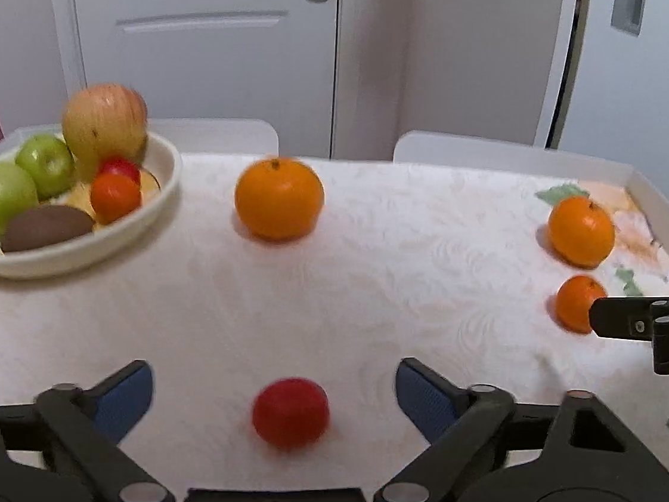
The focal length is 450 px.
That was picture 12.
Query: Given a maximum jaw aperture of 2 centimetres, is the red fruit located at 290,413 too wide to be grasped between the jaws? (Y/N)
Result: Y
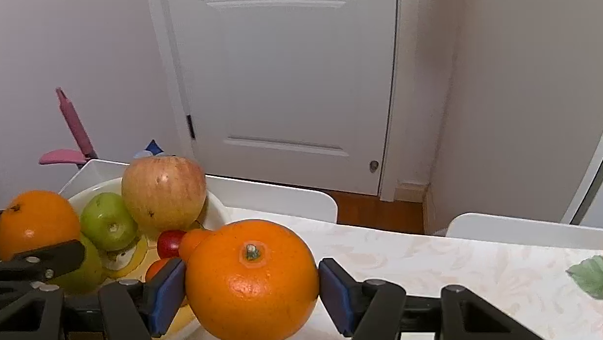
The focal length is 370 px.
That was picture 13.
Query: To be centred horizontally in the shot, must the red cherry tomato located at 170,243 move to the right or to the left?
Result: right
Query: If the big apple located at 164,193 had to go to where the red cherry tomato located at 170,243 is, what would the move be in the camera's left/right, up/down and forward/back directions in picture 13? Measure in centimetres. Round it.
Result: right by 0, then down by 4, then forward by 2
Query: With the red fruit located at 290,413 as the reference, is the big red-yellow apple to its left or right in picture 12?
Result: left
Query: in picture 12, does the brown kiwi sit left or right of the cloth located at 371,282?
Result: left
